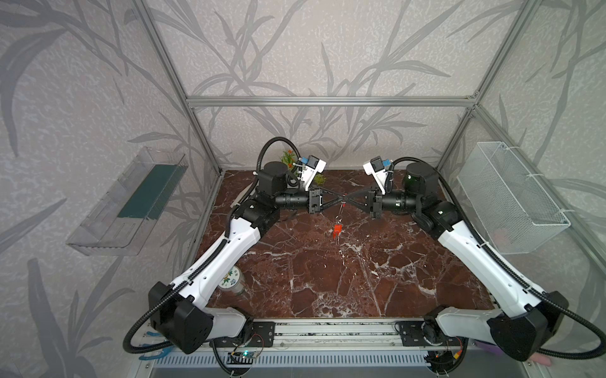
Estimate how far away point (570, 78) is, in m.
0.64
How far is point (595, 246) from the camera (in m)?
0.56
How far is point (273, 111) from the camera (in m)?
1.03
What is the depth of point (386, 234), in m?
0.99
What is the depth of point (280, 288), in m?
0.85
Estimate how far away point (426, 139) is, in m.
1.16
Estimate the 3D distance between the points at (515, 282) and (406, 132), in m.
0.84
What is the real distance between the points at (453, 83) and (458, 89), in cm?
4.0
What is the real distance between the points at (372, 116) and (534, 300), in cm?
84.9
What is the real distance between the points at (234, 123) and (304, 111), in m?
0.33
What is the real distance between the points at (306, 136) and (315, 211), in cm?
62.3
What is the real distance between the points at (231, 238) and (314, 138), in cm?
76.9
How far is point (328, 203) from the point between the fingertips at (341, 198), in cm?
4.1
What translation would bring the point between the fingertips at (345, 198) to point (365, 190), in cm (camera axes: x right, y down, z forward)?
5.0, -2.2, -3.5
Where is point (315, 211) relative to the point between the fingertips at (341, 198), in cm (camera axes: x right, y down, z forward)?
-7.1, 3.2, -3.8
